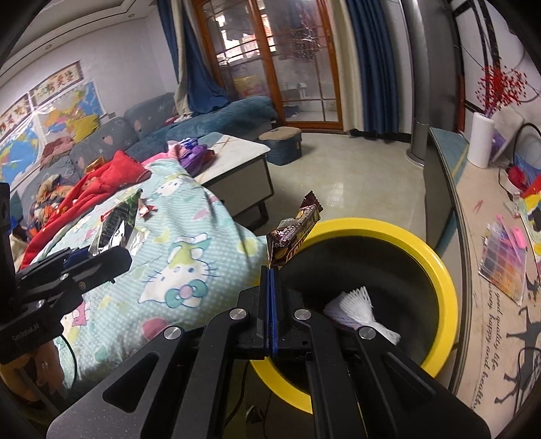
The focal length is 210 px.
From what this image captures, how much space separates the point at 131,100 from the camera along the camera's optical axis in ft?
7.23

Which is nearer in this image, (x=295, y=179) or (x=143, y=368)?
(x=143, y=368)

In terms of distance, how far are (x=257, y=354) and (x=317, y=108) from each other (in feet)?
8.05

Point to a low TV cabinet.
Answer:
(473, 209)

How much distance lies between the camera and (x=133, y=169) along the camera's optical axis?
513 millimetres

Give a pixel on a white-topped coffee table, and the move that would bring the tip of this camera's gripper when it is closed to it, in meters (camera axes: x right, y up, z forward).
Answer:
(237, 159), offset (-0.134, 0.300, 0.708)

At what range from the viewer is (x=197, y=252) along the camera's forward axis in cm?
24.9

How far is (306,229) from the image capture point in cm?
15.0

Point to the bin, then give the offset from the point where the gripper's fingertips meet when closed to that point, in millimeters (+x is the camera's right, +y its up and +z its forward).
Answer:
[440,270], offset (222, -27, 67)

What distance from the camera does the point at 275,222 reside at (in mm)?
1127

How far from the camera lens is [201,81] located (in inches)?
80.87

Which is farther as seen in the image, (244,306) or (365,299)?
(365,299)

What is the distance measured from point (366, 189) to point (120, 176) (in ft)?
4.14

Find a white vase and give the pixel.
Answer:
(480,142)

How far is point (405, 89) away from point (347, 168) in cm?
98.0

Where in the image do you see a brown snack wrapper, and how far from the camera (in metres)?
[294, 233], 0.138 metres

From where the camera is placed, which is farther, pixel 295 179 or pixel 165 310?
pixel 295 179

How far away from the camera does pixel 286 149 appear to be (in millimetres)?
1520

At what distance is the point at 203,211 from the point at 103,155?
257.0 centimetres

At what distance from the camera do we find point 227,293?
8.28 inches

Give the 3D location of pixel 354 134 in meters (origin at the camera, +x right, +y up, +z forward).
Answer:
(0.860, 0.875, 1.818)

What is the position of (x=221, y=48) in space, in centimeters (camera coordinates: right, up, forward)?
(-62.2, 227.1, 194.8)
